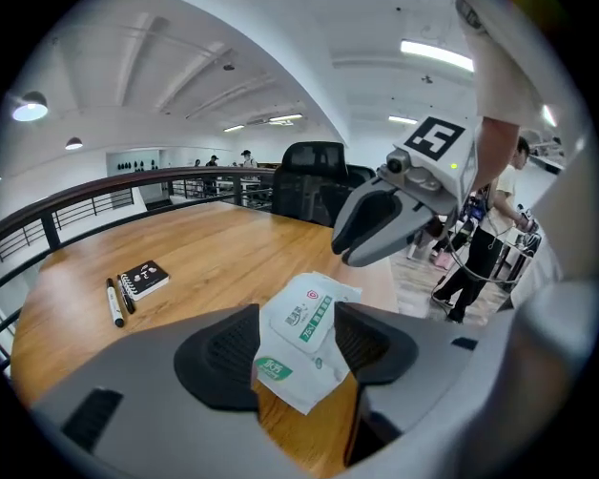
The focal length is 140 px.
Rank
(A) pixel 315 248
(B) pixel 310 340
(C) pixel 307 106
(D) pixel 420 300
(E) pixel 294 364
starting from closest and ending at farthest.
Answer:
(E) pixel 294 364 → (B) pixel 310 340 → (A) pixel 315 248 → (D) pixel 420 300 → (C) pixel 307 106

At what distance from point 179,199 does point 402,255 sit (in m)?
5.834

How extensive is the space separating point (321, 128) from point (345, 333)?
5.762 meters

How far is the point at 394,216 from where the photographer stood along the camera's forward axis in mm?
130

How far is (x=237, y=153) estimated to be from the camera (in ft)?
16.718

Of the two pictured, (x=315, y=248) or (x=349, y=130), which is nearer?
(x=315, y=248)

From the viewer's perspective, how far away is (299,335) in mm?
141

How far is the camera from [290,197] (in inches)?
30.62

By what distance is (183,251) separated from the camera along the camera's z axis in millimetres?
310

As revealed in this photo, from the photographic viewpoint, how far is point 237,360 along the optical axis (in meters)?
0.063

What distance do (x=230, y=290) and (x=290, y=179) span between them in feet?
2.204

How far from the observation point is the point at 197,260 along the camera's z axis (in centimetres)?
28.7

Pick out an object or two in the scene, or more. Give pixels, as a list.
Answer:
- small black notebook (145, 278)

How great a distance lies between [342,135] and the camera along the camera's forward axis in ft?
11.196

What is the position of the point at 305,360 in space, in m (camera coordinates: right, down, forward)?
(0.006, 0.120, 0.119)

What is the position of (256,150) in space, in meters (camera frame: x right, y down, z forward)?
(-1.666, -3.440, 4.877)

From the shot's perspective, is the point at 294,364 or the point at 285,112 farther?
the point at 285,112

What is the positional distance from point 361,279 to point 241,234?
0.375 metres
